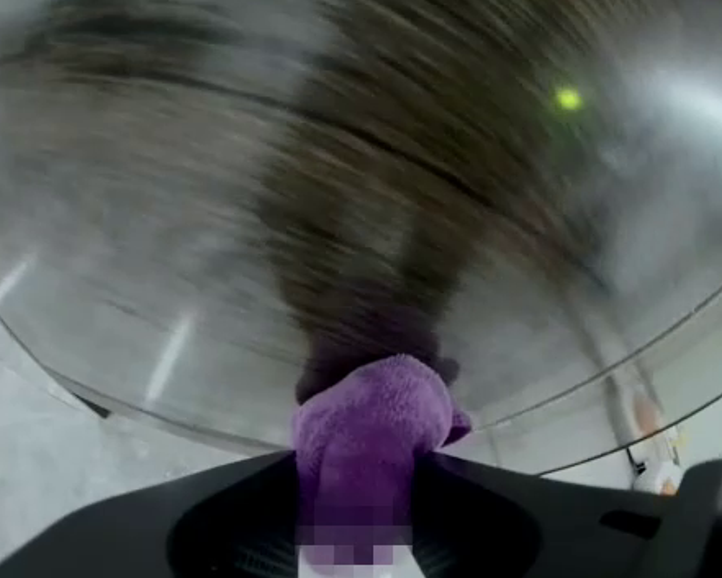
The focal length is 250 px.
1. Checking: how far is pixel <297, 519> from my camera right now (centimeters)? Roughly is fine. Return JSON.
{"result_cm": 7}
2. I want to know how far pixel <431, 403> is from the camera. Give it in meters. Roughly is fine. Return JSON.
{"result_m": 0.09}
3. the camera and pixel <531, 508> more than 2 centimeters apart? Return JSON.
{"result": true}
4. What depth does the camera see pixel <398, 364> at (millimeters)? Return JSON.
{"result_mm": 92}
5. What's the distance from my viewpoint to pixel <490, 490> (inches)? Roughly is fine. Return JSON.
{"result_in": 2}
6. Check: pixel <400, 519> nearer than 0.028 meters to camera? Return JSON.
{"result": false}
